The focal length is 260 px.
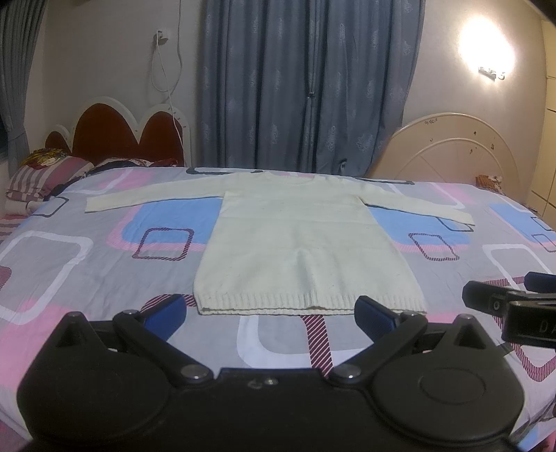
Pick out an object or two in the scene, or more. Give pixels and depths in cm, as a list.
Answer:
- cream knitted long-sleeved sweater (298,243): 46.3 cm
- grey sheet (87,272): 35.3 cm
- cream footboard (451,149): 150.9 cm

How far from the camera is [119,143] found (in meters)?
1.45

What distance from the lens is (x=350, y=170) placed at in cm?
151.9

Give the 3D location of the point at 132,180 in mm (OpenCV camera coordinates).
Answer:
(-415, -167, 676)

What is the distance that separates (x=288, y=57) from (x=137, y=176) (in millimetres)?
1147

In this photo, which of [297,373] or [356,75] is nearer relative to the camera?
[297,373]

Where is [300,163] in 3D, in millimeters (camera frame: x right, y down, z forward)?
(175, -465, 1594)

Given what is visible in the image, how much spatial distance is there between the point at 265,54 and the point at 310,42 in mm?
281

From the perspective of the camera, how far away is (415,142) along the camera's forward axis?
1.51 m

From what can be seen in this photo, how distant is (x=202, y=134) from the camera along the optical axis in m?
1.46

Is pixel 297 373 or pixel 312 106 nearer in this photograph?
pixel 297 373

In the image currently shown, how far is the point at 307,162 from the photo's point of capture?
5.147 feet

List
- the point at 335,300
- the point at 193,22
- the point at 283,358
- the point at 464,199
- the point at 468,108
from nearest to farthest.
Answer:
the point at 283,358 < the point at 335,300 < the point at 464,199 < the point at 193,22 < the point at 468,108

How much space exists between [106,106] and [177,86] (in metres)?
0.53

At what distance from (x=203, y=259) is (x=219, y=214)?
0.16 metres

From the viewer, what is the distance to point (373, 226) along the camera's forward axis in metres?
0.53

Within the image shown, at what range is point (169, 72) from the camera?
132.4 centimetres

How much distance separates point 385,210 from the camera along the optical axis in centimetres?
60.5
